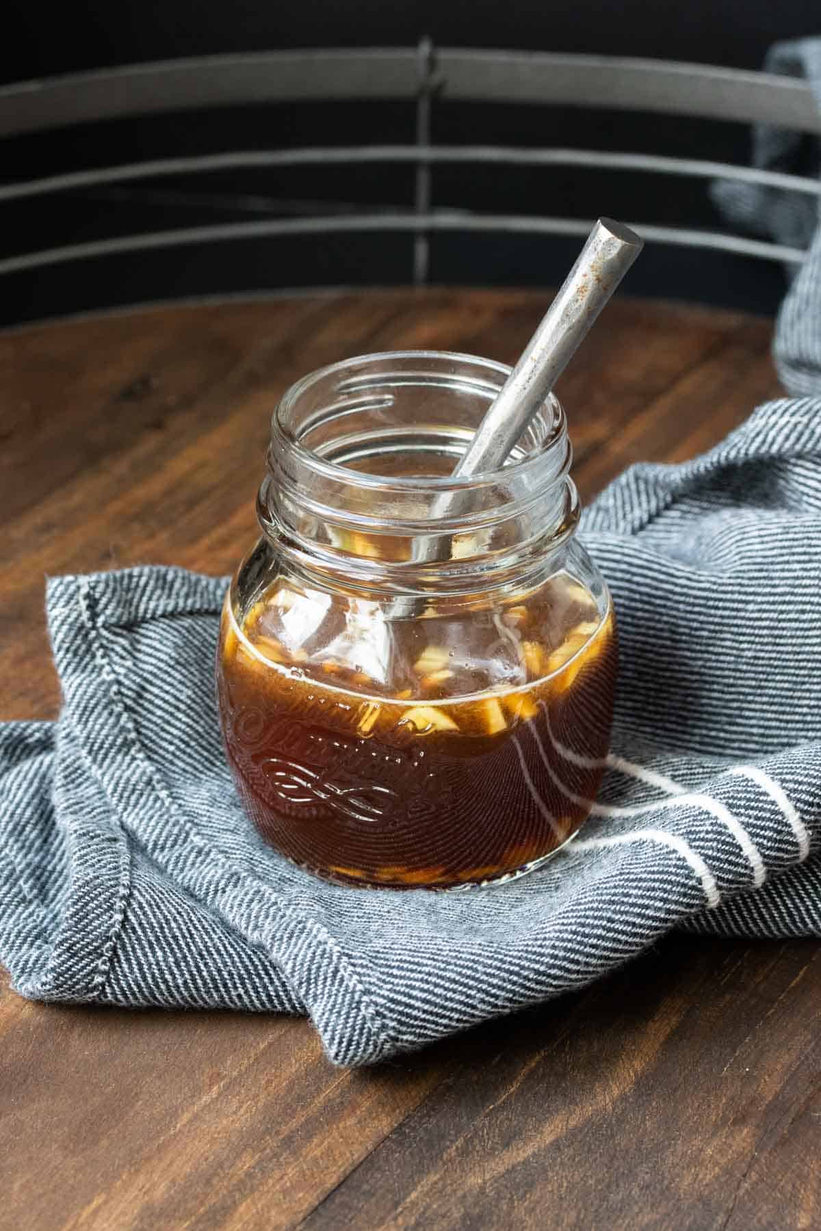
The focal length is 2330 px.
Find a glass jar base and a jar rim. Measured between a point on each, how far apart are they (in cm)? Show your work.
Glass jar base: at (434, 888), depth ≈ 55.7 cm
Jar rim: at (411, 481), depth ≈ 51.4 cm
Difference in the image plane ≈ 9.5 cm
Depth difference = 55.7 - 51.4 = 4.3 cm
Distance = √(difference in the image plane² + depth difference²) = √(9.5² + 4.3²) = 10.4 cm
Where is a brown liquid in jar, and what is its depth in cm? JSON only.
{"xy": [416, 732], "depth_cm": 52.8}
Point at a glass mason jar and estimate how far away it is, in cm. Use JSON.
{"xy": [416, 639], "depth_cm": 53.3}
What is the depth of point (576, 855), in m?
0.571
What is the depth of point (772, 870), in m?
0.536
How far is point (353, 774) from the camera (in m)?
0.537
